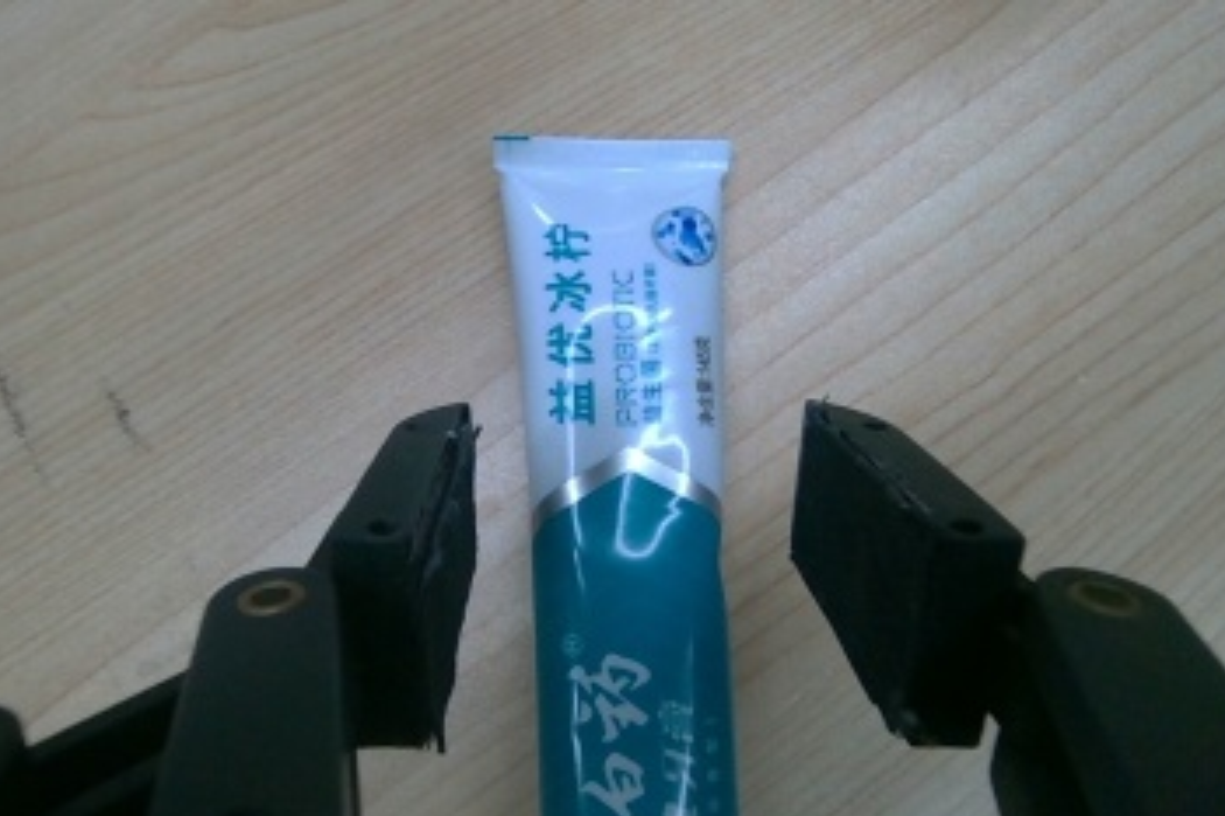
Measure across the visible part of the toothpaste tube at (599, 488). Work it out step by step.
True size ≈ 3.2 cm
Edges: (533, 489), (719, 487)
Size in pixels = √((719 - 533)² + (489 - 487)²) = 186 px
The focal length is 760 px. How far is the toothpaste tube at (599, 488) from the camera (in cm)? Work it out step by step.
Depth = focal length × true size / size in pixels = 760 × 3.2 / 186 = 13.1 cm
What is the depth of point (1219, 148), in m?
0.146
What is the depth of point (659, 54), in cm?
16.0
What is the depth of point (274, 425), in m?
0.157
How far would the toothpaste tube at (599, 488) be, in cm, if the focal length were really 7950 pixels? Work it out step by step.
Depth = focal length × true size / size in pixels = 7950 × 3.2 / 186 = 136.8 cm
